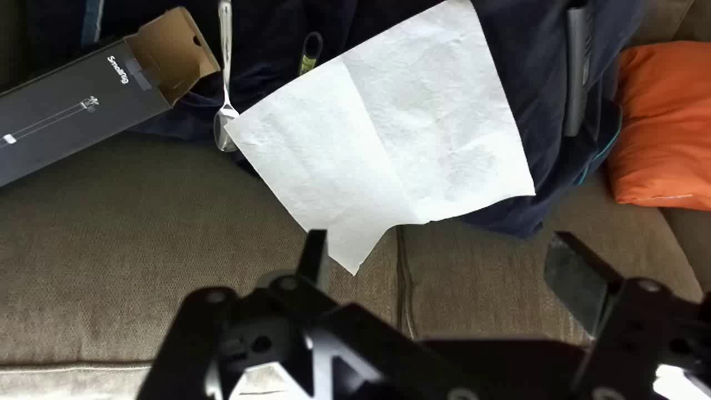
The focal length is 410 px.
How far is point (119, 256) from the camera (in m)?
0.52
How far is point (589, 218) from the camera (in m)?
0.72
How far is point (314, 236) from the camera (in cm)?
14.9
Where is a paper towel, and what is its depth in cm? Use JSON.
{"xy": [381, 148], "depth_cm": 56.9}
